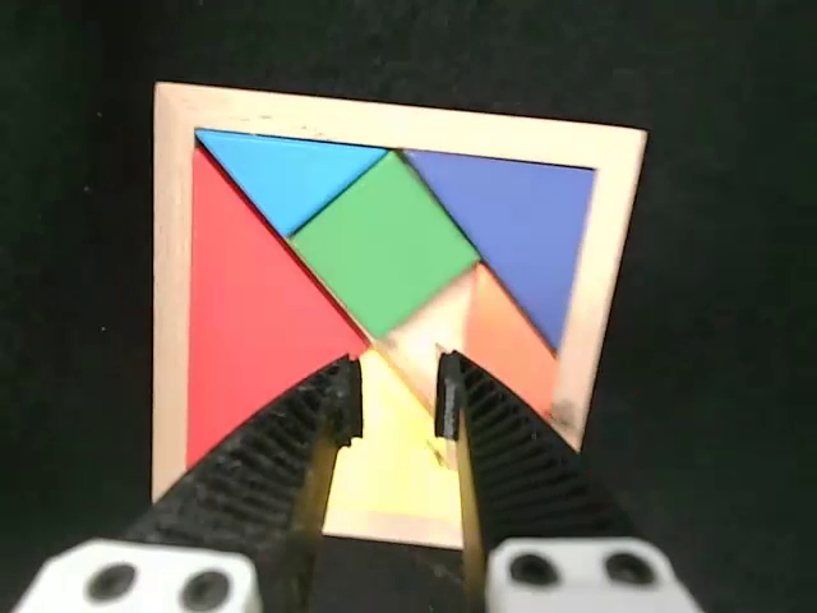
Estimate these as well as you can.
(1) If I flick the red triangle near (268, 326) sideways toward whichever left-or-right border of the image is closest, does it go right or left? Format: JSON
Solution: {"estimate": "left"}
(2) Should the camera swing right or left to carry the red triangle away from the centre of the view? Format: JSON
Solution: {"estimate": "right"}
